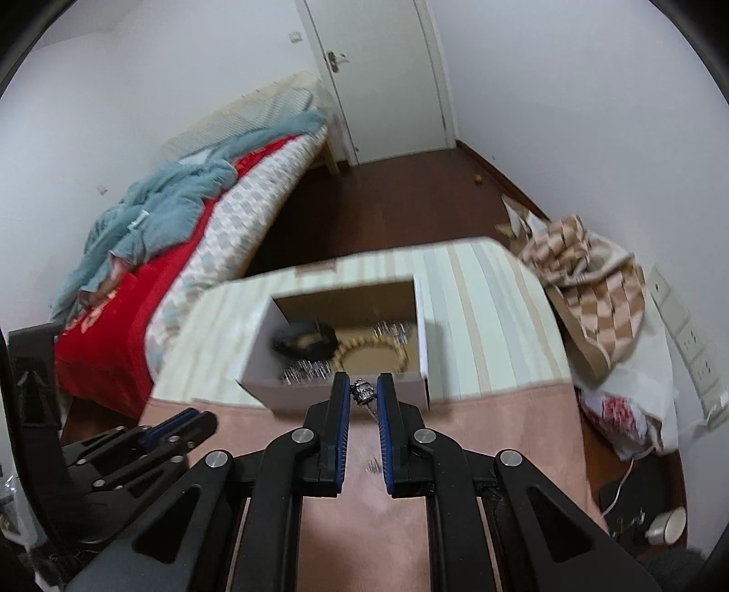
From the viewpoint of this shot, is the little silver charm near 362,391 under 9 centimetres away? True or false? false
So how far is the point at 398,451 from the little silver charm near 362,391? 5.8 centimetres
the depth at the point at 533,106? 75.0 centimetres
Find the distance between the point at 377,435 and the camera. 25.1 centimetres
